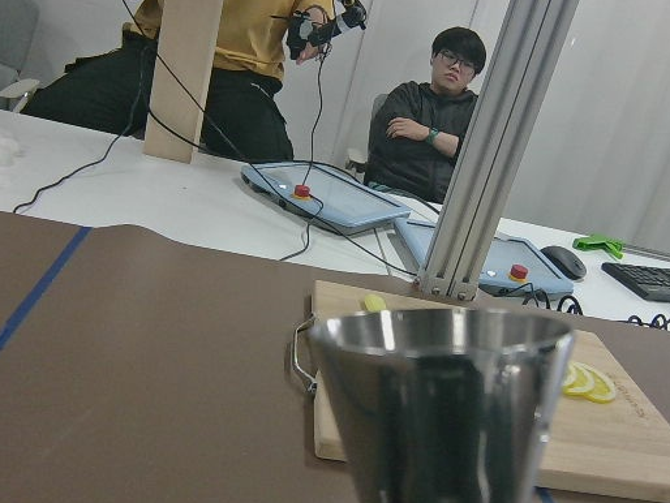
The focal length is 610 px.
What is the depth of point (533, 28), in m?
0.604
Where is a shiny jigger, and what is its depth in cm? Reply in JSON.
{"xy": [430, 430], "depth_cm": 18.6}
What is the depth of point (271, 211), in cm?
110.4
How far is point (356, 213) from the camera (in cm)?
112.6
